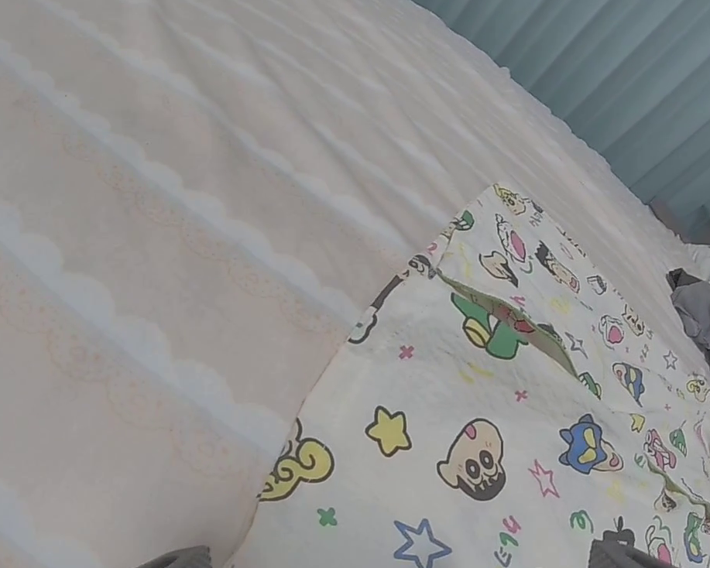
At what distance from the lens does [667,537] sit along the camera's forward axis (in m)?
0.205

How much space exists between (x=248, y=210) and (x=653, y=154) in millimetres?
1752

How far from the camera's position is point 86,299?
0.142 metres

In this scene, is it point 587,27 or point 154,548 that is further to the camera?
point 587,27

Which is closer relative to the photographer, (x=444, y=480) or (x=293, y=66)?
(x=444, y=480)

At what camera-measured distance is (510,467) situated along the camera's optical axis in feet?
0.596

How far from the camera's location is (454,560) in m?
0.136

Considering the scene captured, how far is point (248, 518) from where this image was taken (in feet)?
0.393

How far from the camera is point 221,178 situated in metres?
0.219

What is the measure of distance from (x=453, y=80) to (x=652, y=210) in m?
1.407

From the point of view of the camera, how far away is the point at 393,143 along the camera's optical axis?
36.1 centimetres

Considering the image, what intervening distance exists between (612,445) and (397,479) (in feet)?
0.567

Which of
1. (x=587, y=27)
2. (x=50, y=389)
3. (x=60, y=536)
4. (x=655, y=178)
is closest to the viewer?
(x=60, y=536)

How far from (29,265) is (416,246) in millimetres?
219

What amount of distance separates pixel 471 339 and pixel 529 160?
511 millimetres

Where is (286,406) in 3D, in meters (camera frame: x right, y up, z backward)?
(-0.028, -0.048, -0.154)

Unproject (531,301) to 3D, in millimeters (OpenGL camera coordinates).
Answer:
(134, -11, -289)

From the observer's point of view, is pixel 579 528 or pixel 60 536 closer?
pixel 60 536

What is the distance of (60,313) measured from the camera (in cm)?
13.4

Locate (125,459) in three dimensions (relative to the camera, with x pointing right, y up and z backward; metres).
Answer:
(-0.077, -0.055, -0.115)

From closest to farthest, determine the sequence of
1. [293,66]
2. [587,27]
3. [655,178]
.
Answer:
[293,66], [587,27], [655,178]

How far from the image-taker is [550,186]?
0.565m

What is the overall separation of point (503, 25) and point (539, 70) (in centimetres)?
20.5
